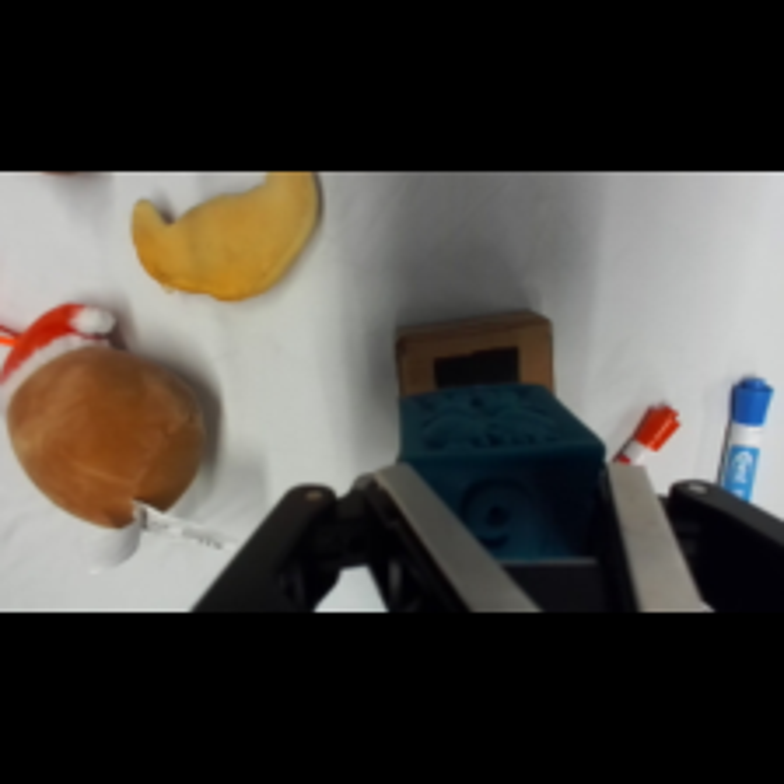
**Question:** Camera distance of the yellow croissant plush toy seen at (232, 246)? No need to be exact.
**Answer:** 0.23 meters

